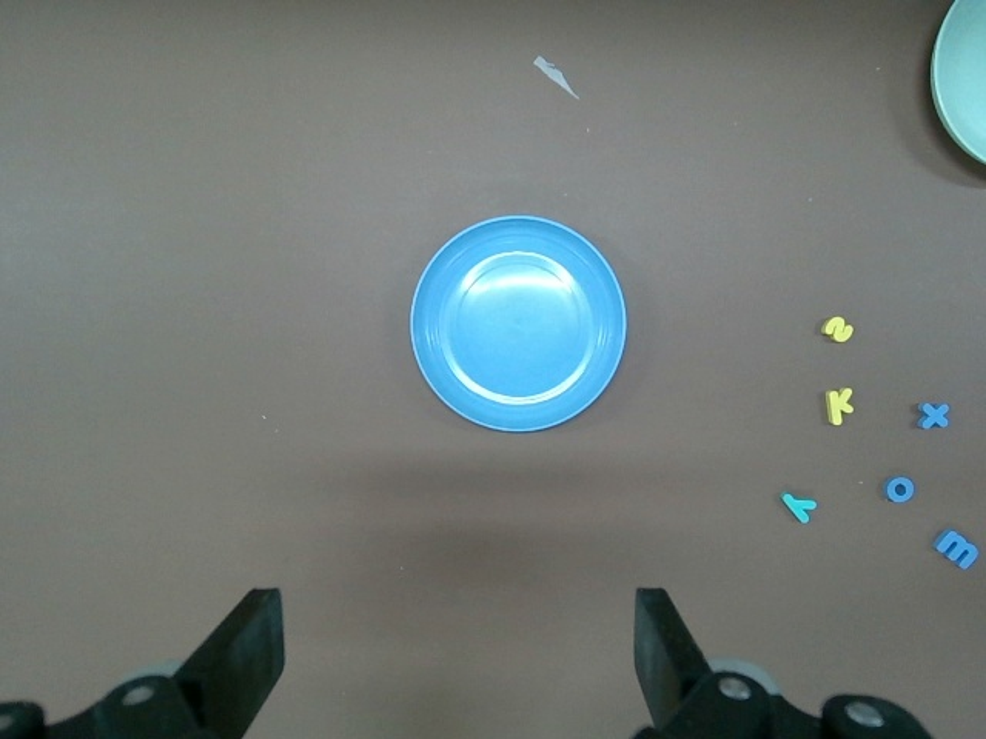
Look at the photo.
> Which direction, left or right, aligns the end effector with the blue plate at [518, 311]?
Right
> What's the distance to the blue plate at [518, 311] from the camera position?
22.1 inches
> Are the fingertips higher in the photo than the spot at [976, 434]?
No
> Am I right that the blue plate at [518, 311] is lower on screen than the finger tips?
No
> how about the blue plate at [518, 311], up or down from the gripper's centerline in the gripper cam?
Up
